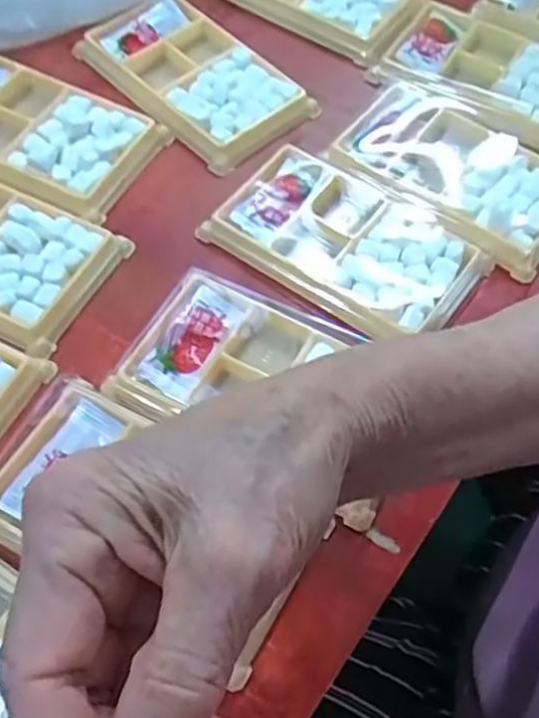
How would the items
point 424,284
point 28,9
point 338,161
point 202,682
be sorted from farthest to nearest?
point 28,9 > point 338,161 > point 424,284 > point 202,682

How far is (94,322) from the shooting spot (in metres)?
0.359

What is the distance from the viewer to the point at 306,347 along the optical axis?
1.130 ft

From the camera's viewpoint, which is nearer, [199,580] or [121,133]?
[199,580]

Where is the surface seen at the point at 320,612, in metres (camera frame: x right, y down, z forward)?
(0.021, 0.107, 0.293)

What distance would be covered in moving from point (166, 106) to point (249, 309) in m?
0.147

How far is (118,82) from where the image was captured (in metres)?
0.442

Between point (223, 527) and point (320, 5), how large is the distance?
0.404 m

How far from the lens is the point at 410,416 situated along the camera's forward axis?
211mm

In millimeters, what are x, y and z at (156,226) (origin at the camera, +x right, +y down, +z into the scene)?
(-61, -71, 394)

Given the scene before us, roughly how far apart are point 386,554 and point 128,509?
16.5 centimetres

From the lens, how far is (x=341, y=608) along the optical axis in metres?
0.291

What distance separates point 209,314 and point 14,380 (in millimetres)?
95

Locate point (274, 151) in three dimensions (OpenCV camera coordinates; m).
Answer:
(0.003, -0.118, 0.414)

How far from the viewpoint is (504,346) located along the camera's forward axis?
228 millimetres

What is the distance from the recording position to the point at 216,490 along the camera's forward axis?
0.166 meters

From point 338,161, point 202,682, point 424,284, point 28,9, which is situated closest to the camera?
point 202,682

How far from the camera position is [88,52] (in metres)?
0.452

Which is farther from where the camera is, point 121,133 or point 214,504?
point 121,133

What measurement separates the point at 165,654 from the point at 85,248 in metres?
0.255

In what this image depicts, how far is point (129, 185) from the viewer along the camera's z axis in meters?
0.399

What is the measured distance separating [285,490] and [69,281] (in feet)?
0.750
